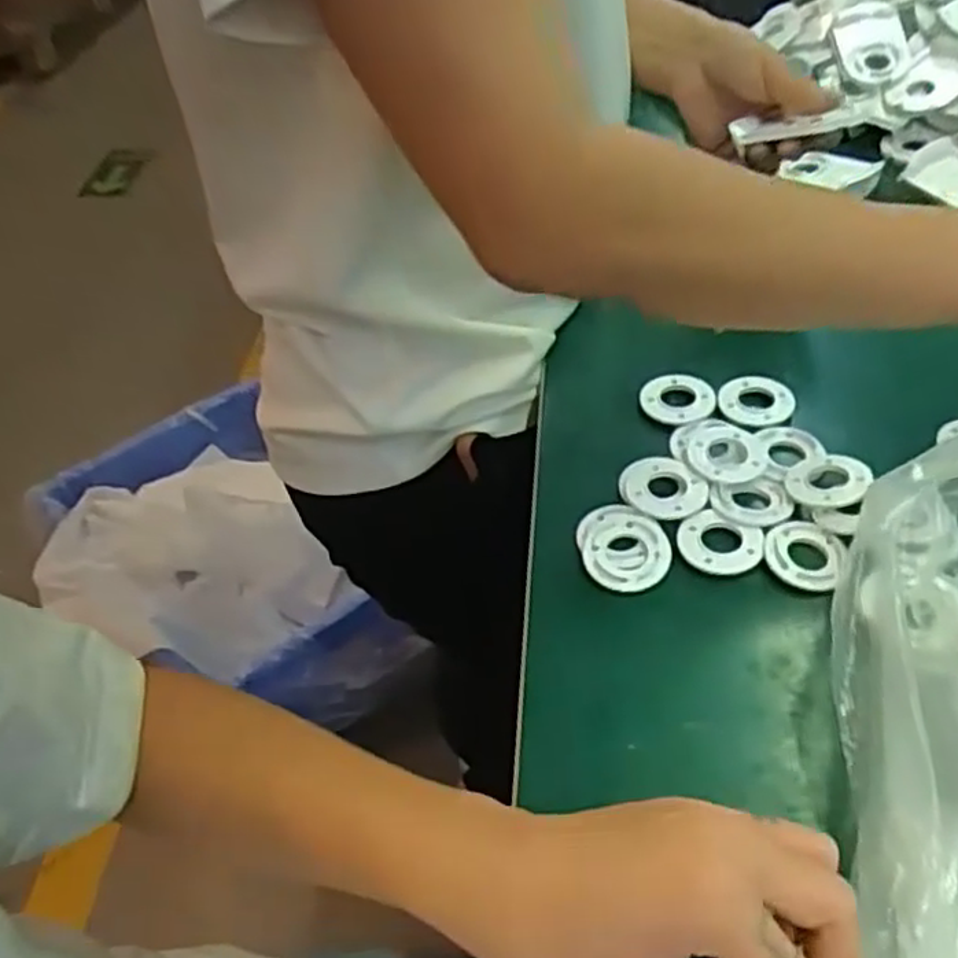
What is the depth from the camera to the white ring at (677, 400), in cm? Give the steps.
Edge pixels: (638, 400), (716, 400)
True size across the view ≈ 4.7 cm
Apparent size = 716 − 638 = 78 px
Focal length ≈ 880 px
Distance = focal length × true size / apparent size = 880 × 4.7 / 78 = 53.0 cm
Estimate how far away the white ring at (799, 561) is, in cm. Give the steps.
Edge pixels: (763, 555), (845, 555)
True size across the view ≈ 4.2 cm
Apparent size = 845 − 763 = 82 px
Distance = focal length × true size / apparent size = 880 × 4.2 / 82 = 45.1 cm
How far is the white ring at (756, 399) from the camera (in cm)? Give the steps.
Edge pixels: (717, 399), (796, 405)
True size across the view ≈ 4.8 cm
Apparent size = √((796 − 717)² + (405 − 399)²) = 79 px
Distance = focal length × true size / apparent size = 880 × 4.8 / 79 = 53.5 cm
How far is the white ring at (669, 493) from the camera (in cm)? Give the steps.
Edge pixels: (618, 489), (708, 489)
True size across the view ≈ 4.9 cm
Apparent size = 708 − 618 = 90 px
Distance = focal length × true size / apparent size = 880 × 4.9 / 90 = 47.9 cm
